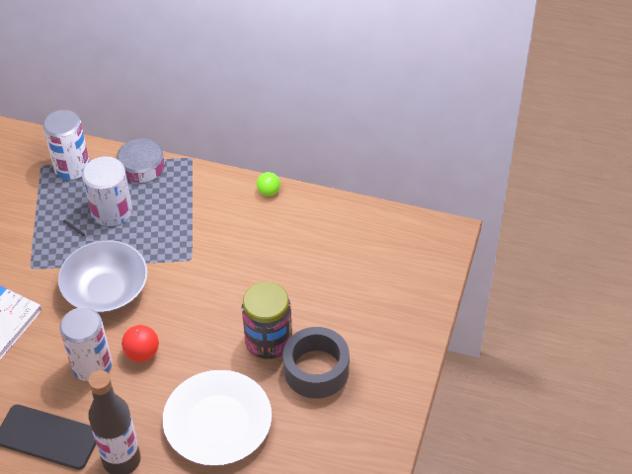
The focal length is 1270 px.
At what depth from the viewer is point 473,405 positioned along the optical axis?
9.877 feet

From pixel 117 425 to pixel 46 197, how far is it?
60.6 cm

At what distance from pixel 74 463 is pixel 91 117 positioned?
1066mm

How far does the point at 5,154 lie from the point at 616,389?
1.551 meters

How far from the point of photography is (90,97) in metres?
2.758

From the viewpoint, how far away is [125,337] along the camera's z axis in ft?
6.699

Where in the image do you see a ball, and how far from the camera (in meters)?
(268, 184), 2.254 meters

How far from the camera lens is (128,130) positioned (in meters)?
2.809

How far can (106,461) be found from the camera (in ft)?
6.283

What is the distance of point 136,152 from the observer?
90.87 inches

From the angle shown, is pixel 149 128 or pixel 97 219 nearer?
pixel 97 219

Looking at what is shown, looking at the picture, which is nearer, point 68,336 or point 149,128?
point 68,336

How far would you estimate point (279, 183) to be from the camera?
7.450 ft

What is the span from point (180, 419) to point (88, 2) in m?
0.957

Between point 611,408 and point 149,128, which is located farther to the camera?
point 611,408

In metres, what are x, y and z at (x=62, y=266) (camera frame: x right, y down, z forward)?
(-0.428, 0.049, 2.143)

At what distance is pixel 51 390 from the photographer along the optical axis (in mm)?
2039

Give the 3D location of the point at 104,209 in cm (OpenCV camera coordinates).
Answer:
(-36.9, -4.7, 220.6)
